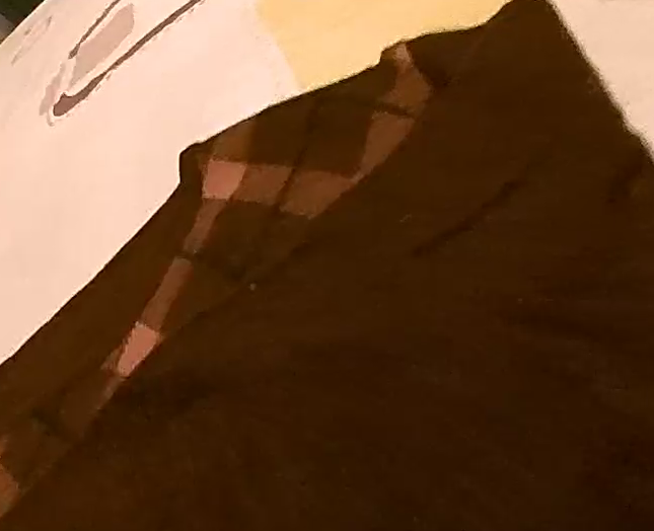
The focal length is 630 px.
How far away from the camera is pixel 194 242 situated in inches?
8.58

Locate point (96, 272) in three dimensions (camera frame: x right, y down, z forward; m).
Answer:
(-0.108, 0.001, 0.280)

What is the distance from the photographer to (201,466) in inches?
6.00

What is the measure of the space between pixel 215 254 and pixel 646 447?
14.8 cm

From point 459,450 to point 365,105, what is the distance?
0.409 feet

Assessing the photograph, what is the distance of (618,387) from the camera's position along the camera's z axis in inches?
4.22

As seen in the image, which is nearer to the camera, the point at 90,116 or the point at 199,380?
the point at 199,380

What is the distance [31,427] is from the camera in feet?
0.705

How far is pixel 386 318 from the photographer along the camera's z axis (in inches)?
5.85

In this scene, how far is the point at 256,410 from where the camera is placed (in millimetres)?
154

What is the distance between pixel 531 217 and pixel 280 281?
74 millimetres

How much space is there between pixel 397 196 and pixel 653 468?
10.1 centimetres

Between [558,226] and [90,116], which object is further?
[90,116]

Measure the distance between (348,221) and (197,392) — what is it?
65 millimetres

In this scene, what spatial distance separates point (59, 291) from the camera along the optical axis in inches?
11.61

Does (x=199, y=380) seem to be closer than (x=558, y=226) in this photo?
No

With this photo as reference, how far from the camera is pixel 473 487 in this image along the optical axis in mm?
112

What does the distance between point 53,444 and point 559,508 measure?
0.173m

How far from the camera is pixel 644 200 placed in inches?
4.96

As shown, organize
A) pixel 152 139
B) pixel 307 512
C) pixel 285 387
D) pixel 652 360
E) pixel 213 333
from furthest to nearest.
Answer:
pixel 152 139
pixel 213 333
pixel 285 387
pixel 307 512
pixel 652 360

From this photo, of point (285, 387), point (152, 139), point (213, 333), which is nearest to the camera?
point (285, 387)

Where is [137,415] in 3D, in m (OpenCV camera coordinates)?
(-0.057, 0.045, 0.178)

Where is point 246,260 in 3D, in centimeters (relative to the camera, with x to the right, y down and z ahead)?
(-2.5, -0.2, 19.3)
